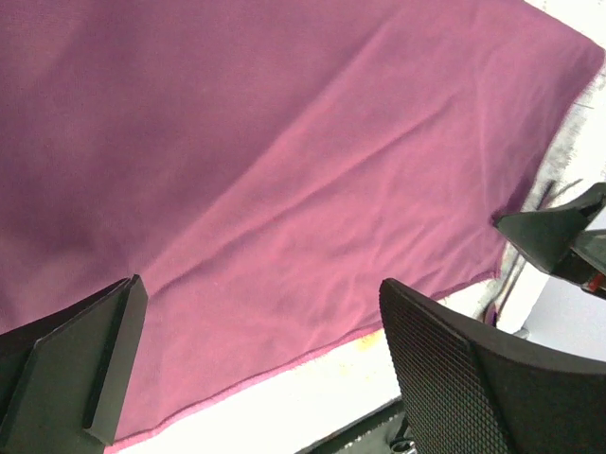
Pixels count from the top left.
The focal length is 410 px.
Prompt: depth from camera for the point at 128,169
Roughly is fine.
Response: 5 in

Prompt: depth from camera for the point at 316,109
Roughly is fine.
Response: 7 in

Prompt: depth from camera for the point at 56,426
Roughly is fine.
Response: 3 in

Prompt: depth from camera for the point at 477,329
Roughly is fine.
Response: 4 in

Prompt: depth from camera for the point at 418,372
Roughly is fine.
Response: 4 in

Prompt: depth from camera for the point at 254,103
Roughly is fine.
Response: 6 in

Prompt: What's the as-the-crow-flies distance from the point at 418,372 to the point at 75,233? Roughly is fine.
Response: 5 in

